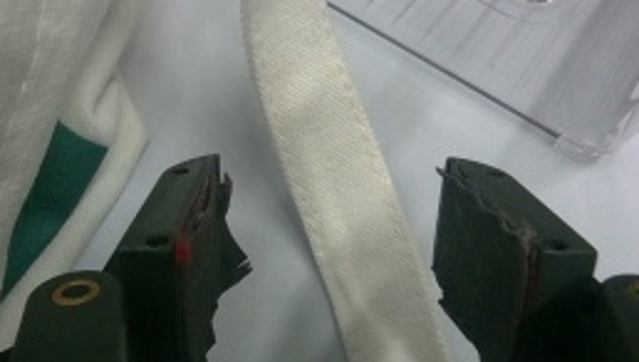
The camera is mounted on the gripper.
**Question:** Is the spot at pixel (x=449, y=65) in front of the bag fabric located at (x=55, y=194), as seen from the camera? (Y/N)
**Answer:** N

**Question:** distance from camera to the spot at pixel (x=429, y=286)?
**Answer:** About 12.3 cm from the camera.

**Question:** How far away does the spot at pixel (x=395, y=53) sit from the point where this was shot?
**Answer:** Roughly 16.5 cm.

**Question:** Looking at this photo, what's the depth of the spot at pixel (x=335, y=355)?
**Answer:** Its depth is about 12.5 cm.

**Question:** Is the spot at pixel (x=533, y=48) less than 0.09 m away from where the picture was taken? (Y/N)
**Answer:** N

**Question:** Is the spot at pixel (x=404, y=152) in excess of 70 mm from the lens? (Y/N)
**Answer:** Y

